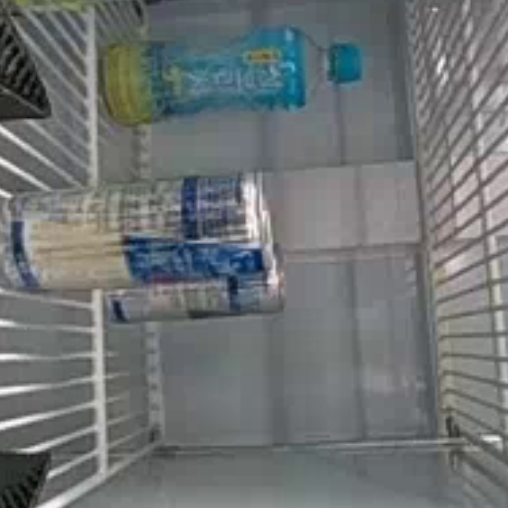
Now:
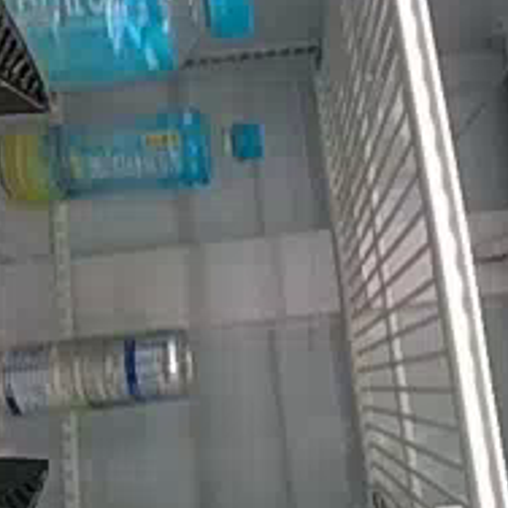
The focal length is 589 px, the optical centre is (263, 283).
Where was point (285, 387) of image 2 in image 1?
[361, 314]
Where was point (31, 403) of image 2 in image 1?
[135, 311]
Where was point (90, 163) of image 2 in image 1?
[190, 80]
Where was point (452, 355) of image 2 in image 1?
out of view
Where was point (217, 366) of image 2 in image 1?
[296, 291]
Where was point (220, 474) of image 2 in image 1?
[295, 394]
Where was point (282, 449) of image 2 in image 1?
[356, 374]
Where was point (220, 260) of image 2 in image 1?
[302, 187]
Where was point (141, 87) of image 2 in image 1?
[227, 10]
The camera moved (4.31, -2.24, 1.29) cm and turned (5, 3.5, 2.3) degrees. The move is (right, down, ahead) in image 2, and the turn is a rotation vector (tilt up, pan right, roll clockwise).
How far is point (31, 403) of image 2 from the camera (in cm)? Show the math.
Match in image 1: (135, 311)
Lens distortion: small
With the camera's turn undone = (135, 311) rotated by (-5, -3.5, -2.3) degrees = (98, 370)
Shift in x = 98 - 31 = 67 px
Pixels from centre = 98 - 263 = -165 px
Depth = (focal length × move right - pixels from centre × move ahead) / shift = (589 × 4.31 - (-165) × 1.29) / 67 = (2538.59 - (-212.85)) / 67 = 2751.44 / 67 = 41.1 cm
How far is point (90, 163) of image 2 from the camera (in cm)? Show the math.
Match in image 1: (190, 80)
Lens distortion: small
With the camera's turn undone = (190, 80) rotated by (-5, -3.5, -2.3) degrees = (149, 138)
Shift in x = 149 - 90 = 59 px
Pixels from centre = 149 - 263 = -114 px
Depth = (focal length × move right - pixels from centre × move ahead) / shift = (589 × 4.31 - (-114) × 1.29) / 59 = (2538.59 - (-147.06)) / 59 = 2685.65 / 59 = 45.5 cm
